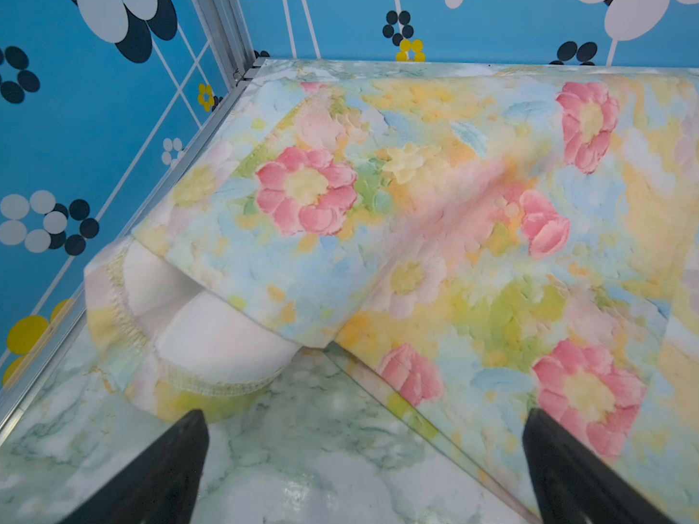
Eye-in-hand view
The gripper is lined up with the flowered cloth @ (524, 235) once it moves 102 mm right and 1 mm up.
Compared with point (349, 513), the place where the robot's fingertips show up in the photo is higher.
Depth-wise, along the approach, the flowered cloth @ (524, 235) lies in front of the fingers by 117 mm.
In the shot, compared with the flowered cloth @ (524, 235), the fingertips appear lower.
